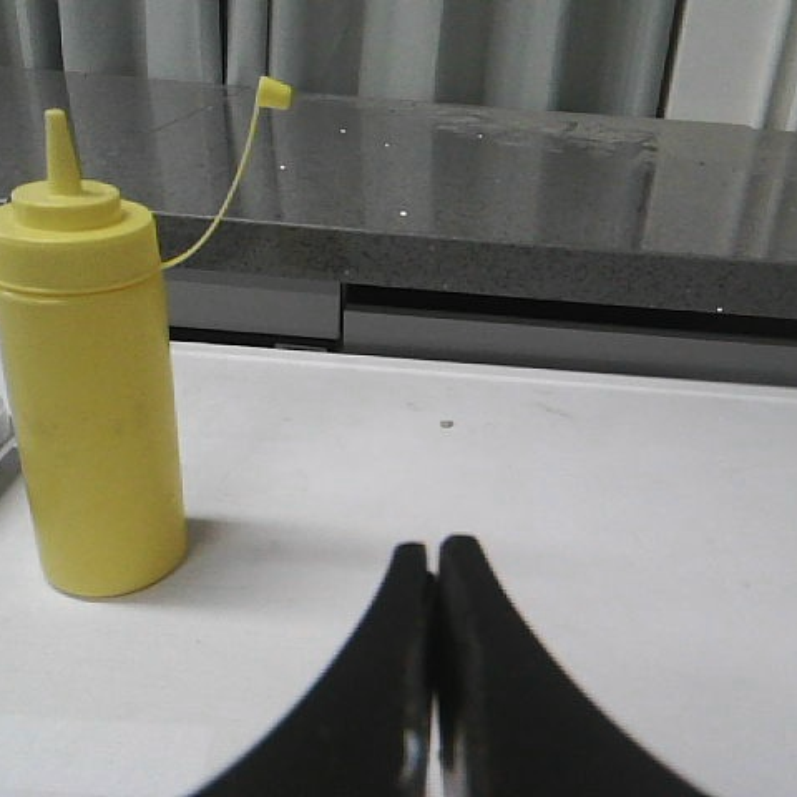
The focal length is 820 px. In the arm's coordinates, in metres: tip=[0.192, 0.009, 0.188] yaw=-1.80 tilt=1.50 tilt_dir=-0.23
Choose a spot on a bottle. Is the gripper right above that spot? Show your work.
Bottle: pixel (77, 291)
Going straight down, the gripper lands: below the image
Gap right in the image ≈ -0.132 m
Gap up in the image ≈ 0.187 m
Image right, in the arm's axes = (cos(yaw), sin(yaw)) = (cos(-1.80), sin(-1.80)) = (-0.227, -0.974)
Image up, in the arm's axes = (-sin(yaw), cos(yaw)) = (0.974, -0.227)
Move = gap right * image right + gap up * image up = -0.132 * (-0.227, -0.974) + 0.187 * (0.974, -0.227) = (0.212, 0.086) m
Target = tip + move = (0.192, 0.009) + (0.212, 0.086) = (0.404, 0.095) m
Distance to move = sqrt(0.212^2 + 0.086^2) = 0.229 m
Lined up (within 0.02 m)? 0.229 >= 0.02, so no
